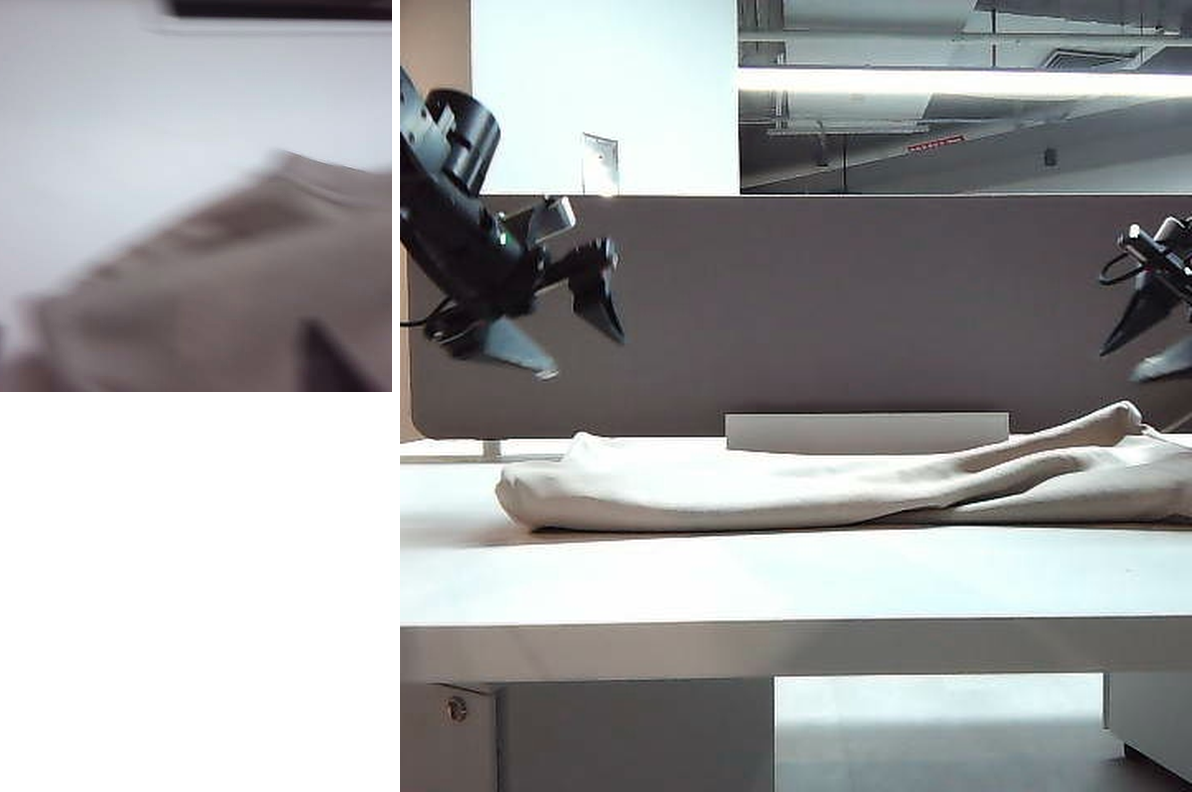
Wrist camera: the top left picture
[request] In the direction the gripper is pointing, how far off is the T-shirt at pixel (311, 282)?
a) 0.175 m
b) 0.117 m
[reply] b)
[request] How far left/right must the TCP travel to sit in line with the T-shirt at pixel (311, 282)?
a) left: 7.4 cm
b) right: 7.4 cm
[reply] b)
